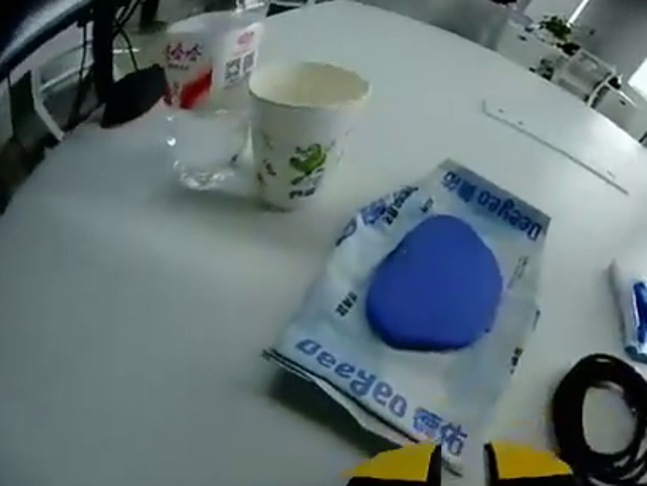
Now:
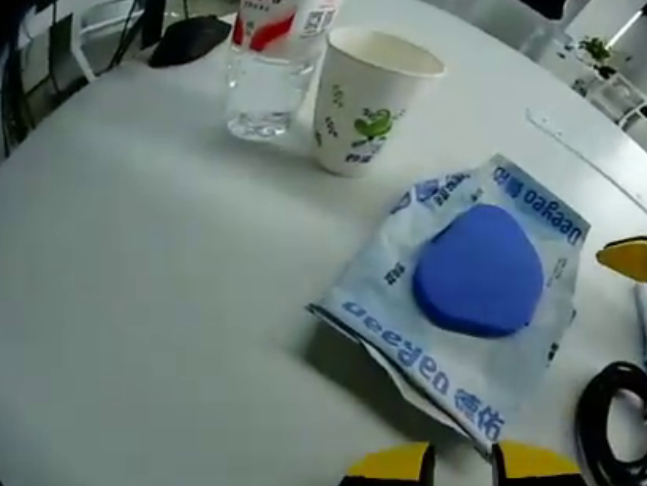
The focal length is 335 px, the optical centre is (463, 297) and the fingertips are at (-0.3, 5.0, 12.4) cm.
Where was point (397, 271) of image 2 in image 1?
[349, 301]
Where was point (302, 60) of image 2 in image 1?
[231, 108]
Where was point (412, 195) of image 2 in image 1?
[357, 220]
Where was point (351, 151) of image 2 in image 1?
[293, 188]
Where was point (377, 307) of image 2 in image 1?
[331, 340]
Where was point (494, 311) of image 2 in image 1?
[451, 324]
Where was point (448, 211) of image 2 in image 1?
[398, 229]
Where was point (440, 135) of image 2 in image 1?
[388, 148]
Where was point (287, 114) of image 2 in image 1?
[231, 159]
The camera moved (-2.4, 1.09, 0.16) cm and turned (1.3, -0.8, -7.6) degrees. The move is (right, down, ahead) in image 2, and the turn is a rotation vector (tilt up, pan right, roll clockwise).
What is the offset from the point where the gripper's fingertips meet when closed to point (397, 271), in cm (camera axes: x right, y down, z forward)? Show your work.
Match in image 1: (349, 301)
Lens distortion: too large to triangulate
Depth ~ 16.6 cm
Right of the camera = (x - centre x) * depth / focal length = (397 - 463) * 16.6 / 335 = -3.3 cm
Down from the camera = (y - centre y) * depth / focal length = (271 - 297) * 16.6 / 335 = -1.3 cm
From the fingertips = (right, down, depth) - fingertips = (-3.3, -1.3, 16.6) - (-0.3, 5.0, 12.4) = (-3.0, -6.3, 4.2) cm
Would closing now pinch that exact spot? no
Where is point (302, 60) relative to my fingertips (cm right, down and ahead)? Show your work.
Match in image 1: (231, 108)
Lens distortion: too large to triangulate
Depth ~ 13.5 cm
Right of the camera ~ -8.9 cm
Down from the camera ~ -13.1 cm
From the fingertips = (right, down, depth) - fingertips = (-8.9, -13.1, 13.5) - (-0.3, 5.0, 12.4) = (-8.6, -18.1, 1.1) cm
Would closing now pinch that exact spot? no
